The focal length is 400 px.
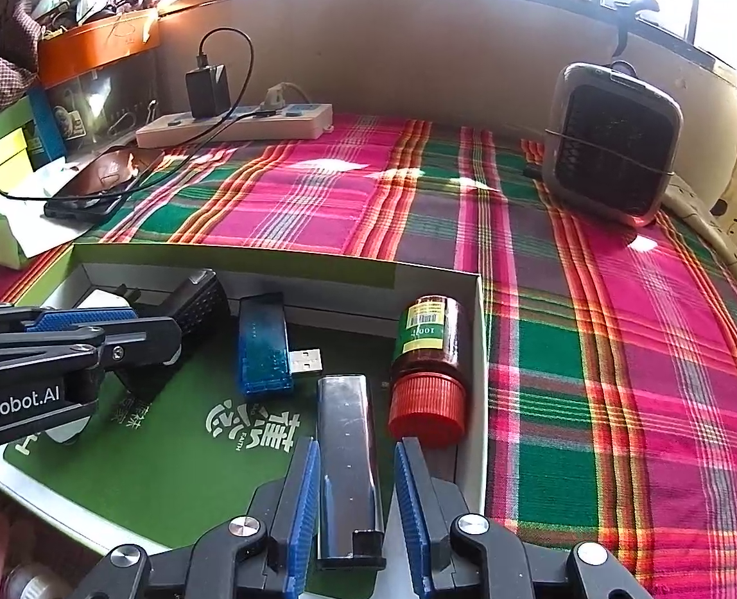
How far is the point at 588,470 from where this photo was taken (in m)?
0.14

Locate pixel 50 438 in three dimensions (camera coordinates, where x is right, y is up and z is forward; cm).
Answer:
(-15.2, -6.1, 13.4)

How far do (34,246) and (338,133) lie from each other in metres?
0.34

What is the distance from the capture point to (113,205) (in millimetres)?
294

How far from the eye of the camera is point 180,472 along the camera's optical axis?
13.2 cm

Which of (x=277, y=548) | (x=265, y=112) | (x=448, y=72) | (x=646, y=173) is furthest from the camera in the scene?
(x=448, y=72)

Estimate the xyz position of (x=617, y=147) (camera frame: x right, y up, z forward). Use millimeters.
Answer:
(207, 134, 265)

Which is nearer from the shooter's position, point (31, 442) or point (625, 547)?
point (625, 547)

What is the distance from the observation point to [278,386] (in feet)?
0.50

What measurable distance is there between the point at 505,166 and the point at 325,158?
18.2 cm

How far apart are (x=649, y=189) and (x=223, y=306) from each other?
1.115 feet

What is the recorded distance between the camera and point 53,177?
29.3 centimetres

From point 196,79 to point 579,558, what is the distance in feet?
1.75

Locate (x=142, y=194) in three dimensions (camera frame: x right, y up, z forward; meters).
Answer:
(-0.212, 0.106, 0.323)

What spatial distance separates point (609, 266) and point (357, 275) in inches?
7.72

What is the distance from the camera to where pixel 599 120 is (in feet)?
0.86

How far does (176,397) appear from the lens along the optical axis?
0.519ft

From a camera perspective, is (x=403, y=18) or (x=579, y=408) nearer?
(x=579, y=408)

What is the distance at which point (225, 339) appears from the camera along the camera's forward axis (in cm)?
18.5

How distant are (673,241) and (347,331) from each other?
34.1 cm

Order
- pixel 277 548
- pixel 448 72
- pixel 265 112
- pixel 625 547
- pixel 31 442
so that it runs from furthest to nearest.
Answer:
pixel 448 72, pixel 265 112, pixel 31 442, pixel 625 547, pixel 277 548

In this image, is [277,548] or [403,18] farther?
[403,18]

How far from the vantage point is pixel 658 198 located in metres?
0.27
